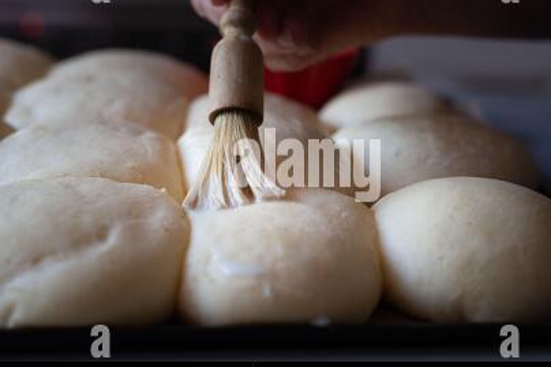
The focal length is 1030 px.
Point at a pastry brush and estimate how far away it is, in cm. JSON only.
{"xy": [233, 116], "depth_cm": 44.9}
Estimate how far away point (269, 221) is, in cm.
41.5
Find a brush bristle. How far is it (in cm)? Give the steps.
Location: (229, 169)
Opposite edges: (222, 208), (244, 113)
Apparent span = sqrt((244 - 222)^2 + (208 - 113)^2) = 98 px
Physical span: about 4.1 cm
Depth = focal length * physical span / apparent span = 1030 * 4.1 / 98 = 43.1 cm
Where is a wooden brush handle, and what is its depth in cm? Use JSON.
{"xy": [237, 62], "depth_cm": 45.1}
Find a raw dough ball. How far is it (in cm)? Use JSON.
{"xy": [480, 251], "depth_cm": 40.9}
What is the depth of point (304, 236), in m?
0.409
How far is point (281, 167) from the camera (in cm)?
46.4
